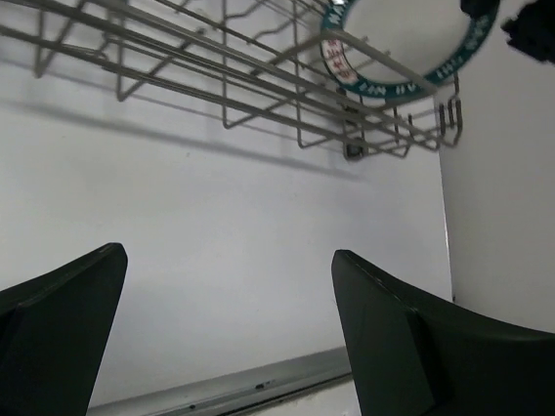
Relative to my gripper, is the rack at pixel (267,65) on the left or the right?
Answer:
I'm going with right.
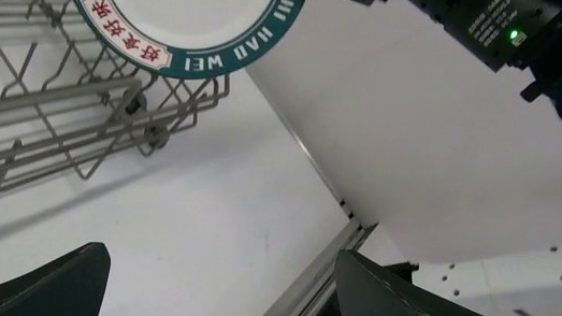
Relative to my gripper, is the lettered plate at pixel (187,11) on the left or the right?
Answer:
I'm going with left.
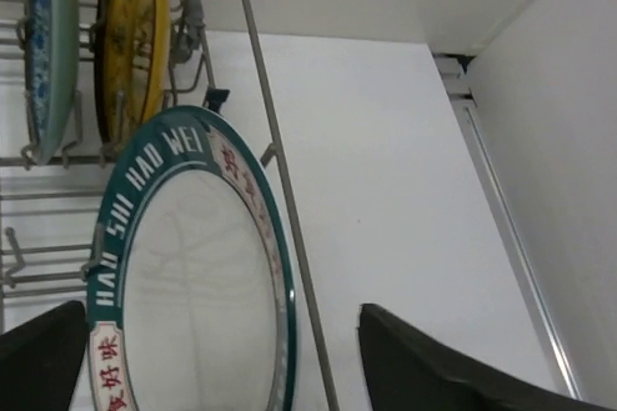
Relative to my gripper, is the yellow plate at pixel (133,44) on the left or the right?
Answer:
I'm going with left.
